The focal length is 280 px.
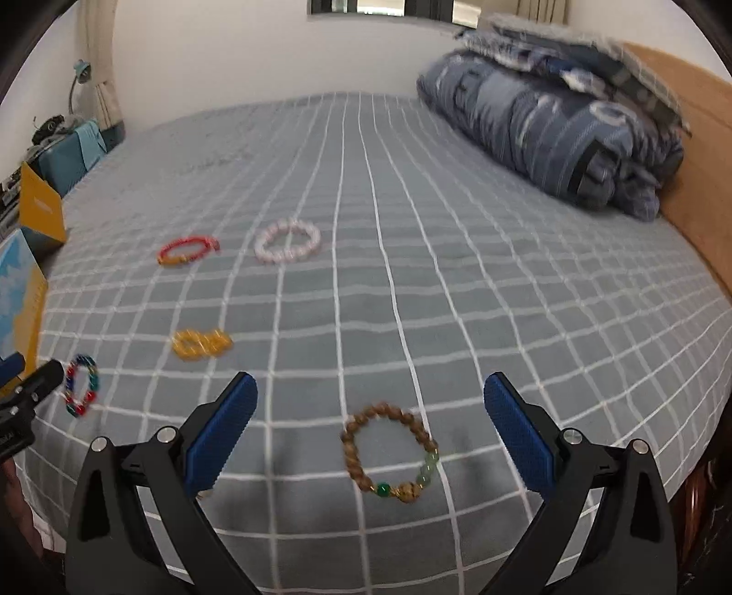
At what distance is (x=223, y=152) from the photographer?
0.59 meters

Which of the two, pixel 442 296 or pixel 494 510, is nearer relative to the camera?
pixel 494 510

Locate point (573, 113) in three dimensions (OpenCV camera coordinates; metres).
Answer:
(0.362, -0.336, 0.331)

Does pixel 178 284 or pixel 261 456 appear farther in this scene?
pixel 178 284

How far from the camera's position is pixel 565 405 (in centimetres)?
16.5

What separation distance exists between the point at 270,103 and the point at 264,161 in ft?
2.08

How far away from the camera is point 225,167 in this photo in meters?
0.50

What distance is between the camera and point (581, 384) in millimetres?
176

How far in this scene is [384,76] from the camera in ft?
2.90

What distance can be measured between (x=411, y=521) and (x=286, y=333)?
157mm

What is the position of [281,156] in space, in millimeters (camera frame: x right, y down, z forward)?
(-207, -318, 549)

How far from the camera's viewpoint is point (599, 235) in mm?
338

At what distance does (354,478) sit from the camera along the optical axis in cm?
13.4

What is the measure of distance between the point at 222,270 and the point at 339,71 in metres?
1.06

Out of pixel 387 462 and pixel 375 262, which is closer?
pixel 387 462

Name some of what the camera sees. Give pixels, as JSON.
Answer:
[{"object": "wooden headboard", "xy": [691, 151]}]

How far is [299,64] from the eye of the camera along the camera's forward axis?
0.80 metres

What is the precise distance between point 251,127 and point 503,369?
97.1cm
